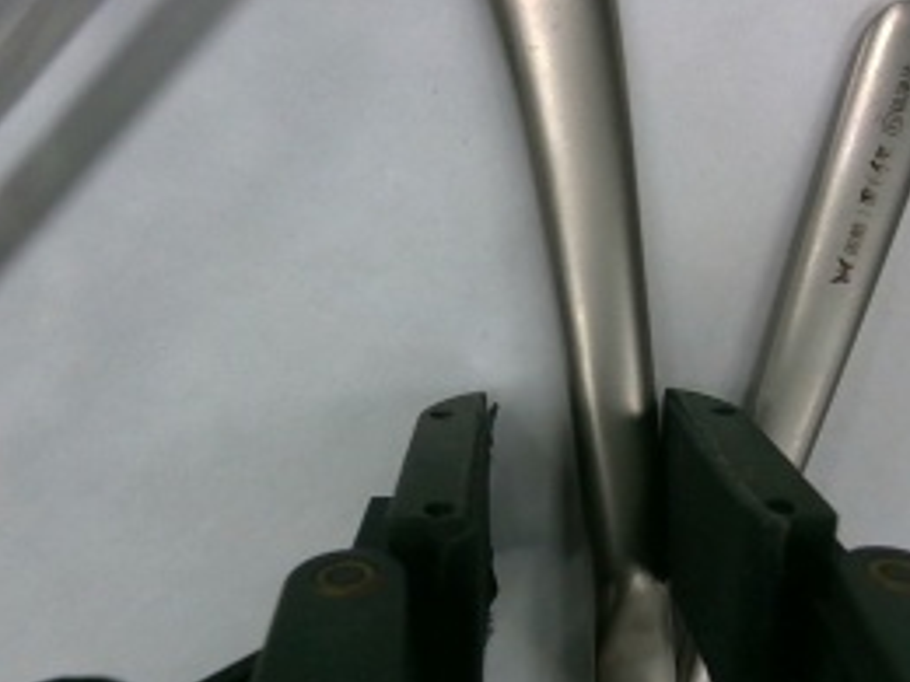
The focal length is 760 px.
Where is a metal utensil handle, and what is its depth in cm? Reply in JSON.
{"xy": [908, 43], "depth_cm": 10.1}
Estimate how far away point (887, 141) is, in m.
0.102
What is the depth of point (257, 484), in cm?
10.9
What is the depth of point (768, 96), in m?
0.103
